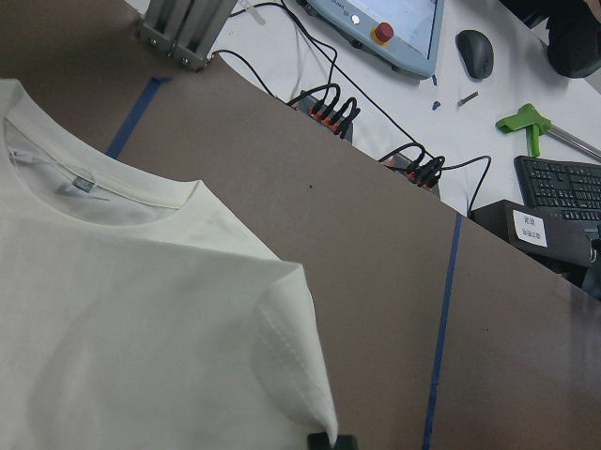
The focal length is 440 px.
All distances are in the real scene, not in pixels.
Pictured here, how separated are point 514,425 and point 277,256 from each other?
0.365 m

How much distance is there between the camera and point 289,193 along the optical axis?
45.4 centimetres

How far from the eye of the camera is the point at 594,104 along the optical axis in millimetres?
1153

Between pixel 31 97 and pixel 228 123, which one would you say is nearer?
pixel 31 97

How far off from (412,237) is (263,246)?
0.200 m

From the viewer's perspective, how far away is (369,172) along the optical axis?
1.702ft

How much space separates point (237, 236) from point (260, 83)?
0.921 feet

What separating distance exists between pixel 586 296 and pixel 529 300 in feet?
0.489

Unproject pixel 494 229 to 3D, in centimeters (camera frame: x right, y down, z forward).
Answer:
(31.7, 0.3, 71.5)

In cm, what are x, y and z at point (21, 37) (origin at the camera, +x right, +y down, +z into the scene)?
(-23.3, -15.9, 36.1)

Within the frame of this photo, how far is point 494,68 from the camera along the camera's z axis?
3.085 feet

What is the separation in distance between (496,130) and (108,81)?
0.749 metres

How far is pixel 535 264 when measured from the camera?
0.636 metres

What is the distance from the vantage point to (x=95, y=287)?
1.054 feet

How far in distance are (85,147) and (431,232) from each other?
393 millimetres

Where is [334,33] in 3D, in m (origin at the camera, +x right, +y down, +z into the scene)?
(0.055, -0.316, 0.708)

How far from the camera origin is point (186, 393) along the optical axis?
0.293 m

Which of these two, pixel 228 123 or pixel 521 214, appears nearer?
pixel 228 123

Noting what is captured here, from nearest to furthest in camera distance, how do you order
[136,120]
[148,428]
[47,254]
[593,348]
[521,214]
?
1. [148,428]
2. [47,254]
3. [136,120]
4. [593,348]
5. [521,214]

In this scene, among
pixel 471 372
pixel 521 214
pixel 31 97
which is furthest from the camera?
pixel 521 214

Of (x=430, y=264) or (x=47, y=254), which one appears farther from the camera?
(x=430, y=264)

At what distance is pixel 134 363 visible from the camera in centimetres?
30.8

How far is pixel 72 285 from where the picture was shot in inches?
12.56
